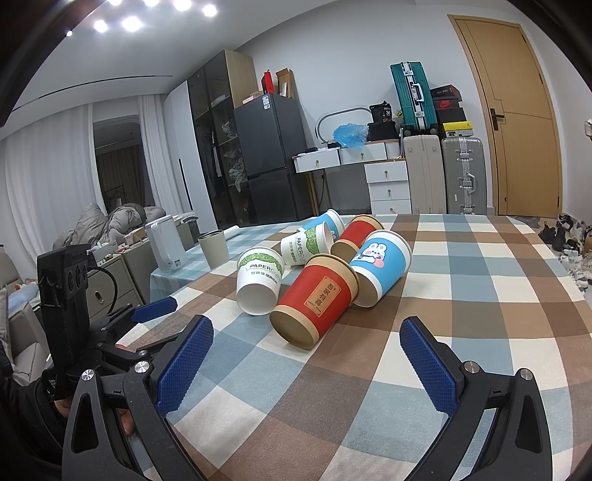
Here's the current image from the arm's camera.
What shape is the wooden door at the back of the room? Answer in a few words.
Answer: A tall rectangle
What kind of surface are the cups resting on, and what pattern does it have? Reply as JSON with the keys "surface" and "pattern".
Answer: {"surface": "cloth-covered table", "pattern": "brown, blue-grey and white checks"}
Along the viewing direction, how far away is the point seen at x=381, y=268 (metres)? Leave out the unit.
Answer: 0.269
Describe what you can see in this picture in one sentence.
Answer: Several paper cups in red, blue and white lie and lean together on a checked cloth between my gripper's fingers, with a room containing suitcases, drawers, a dark fridge and a wooden door behind them.
